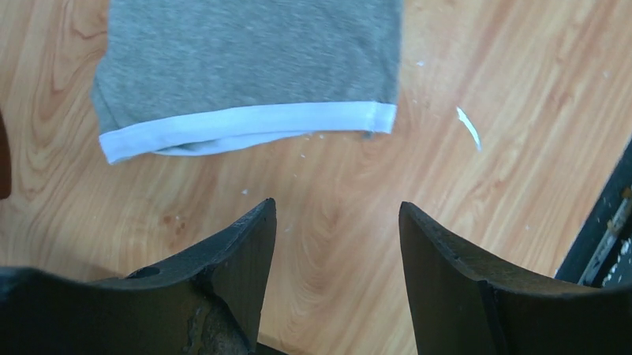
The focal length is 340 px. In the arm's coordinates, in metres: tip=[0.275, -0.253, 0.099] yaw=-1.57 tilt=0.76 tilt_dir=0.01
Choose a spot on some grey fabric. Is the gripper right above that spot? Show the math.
Grey fabric: pixel (226, 41)
Going straight down, the gripper lands at: (337, 177)
Offset right in the image ≈ -0.069 m
Offset up in the image ≈ 0.085 m
Image right, in the arm's axes = (cos(yaw), sin(yaw)) = (cos(-1.57), sin(-1.57)) = (0.001, -1.000)
Image up, in the arm's axes = (-sin(yaw), cos(yaw)) = (1.000, 0.001)
Move = offset right × image right + offset up × image up = -0.069 × (0.001, -1.000) + 0.085 × (1.000, 0.001) = (0.085, 0.069) m
Target = tip + move = (0.275, -0.253) + (0.085, 0.069) = (0.360, -0.184) m
Distance to move = √(0.085² + 0.069²) = 0.109 m
Lined up (within 0.02 m)? 0.109 ≥ 0.02, so no
